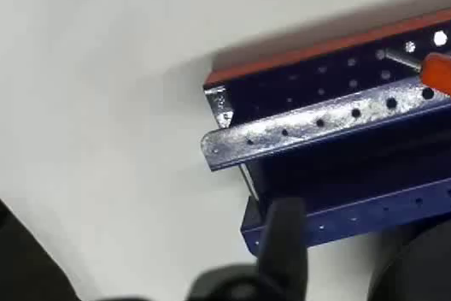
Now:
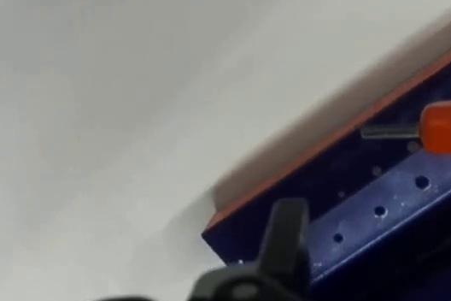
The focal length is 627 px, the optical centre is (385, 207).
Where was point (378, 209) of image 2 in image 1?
[355, 112]
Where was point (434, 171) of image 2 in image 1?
[403, 98]
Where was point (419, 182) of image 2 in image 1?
[390, 102]
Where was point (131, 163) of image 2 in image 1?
[162, 11]
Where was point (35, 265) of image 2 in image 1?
[51, 64]
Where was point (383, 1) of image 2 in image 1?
out of view
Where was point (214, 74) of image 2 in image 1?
out of view
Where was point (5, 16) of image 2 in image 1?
out of view
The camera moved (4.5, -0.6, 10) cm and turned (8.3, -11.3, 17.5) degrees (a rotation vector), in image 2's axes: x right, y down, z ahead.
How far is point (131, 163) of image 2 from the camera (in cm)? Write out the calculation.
Match in image 1: (162, 11)
Lens distortion: small
Without the rotation = (162, 11) rotated by (-8.3, 11.3, -17.5) degrees = (265, 165)
Disparity in x = 265 - 131 = 134 px
Pixels from centre = 265 - 385 = -120 px
Depth = (focal length × move right - pixels from centre × move ahead) / disparity = (627 × 4.5 - (-120) × 10) / 134 = (2821.5 - (-1200)) / 134 = 4021.5 / 134 = 30.0 cm
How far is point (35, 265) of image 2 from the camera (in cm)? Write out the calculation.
Match in image 1: (51, 64)
Lens distortion: small
Without the rotation = (51, 64) rotated by (-8.3, 11.3, -17.5) degrees = (186, 243)
Disparity in x = 186 - 35 = 151 px
Pixels from centre = 186 - 385 = -199 px
Depth = (focal length × move right - pixels from centre × move ahead) / disparity = (627 × 4.5 - (-199) × 10) / 151 = (2821.5 - (-1990)) / 151 = 4811.5 / 151 = 31.9 cm
